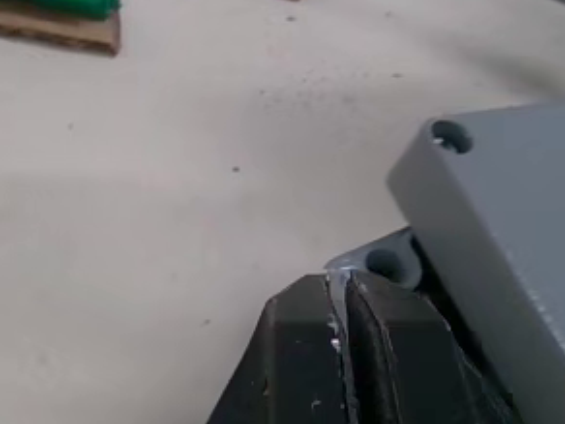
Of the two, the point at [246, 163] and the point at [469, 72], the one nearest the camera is the point at [246, 163].
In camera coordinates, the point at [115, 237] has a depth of 157 mm.
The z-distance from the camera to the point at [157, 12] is 203 mm.
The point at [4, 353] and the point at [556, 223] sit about 98 mm from each other.
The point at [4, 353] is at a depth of 137 mm.
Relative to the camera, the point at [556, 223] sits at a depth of 115 mm.
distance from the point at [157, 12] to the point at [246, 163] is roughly 54 mm
